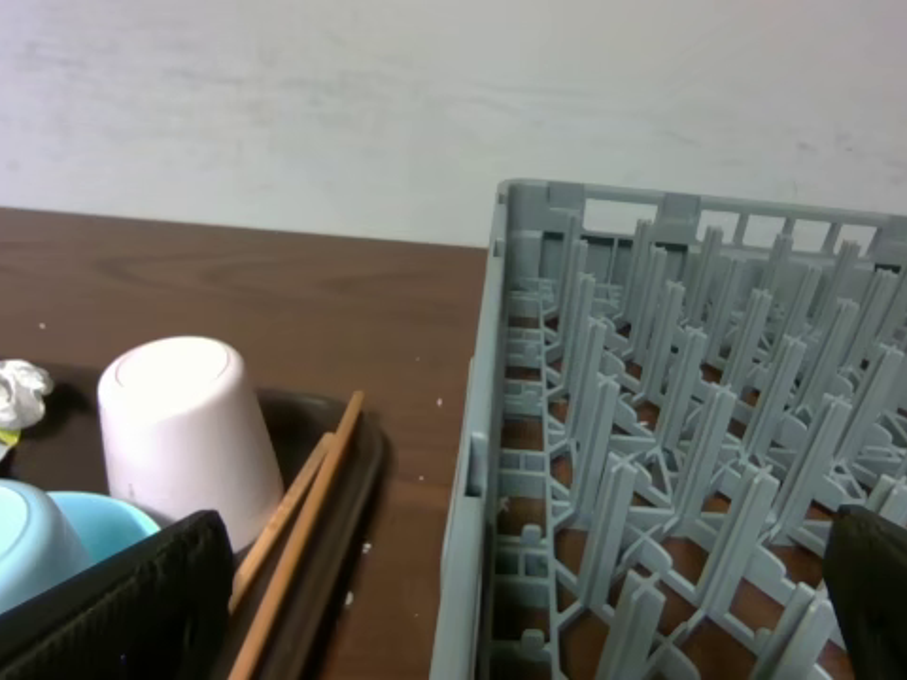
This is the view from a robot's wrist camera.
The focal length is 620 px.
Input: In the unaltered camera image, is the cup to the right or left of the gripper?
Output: left
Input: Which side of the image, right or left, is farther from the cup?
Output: right
